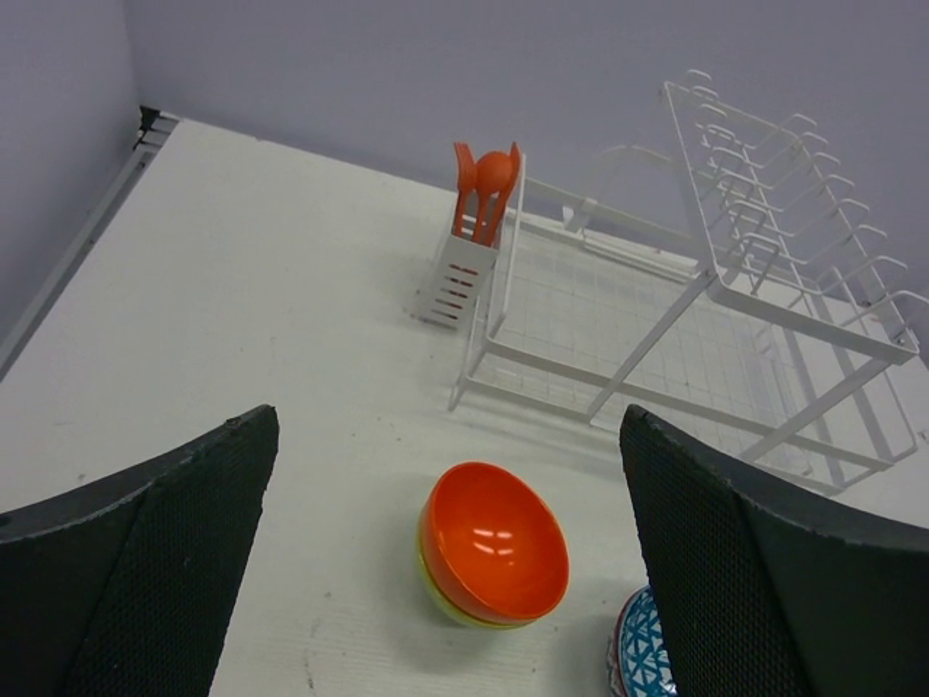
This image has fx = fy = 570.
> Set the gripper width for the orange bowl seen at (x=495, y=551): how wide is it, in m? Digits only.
0.109
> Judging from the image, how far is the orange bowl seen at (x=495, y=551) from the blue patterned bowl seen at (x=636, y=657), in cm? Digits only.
11.6
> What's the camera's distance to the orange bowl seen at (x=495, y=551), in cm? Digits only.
41.2
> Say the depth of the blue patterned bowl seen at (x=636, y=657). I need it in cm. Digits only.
37.6
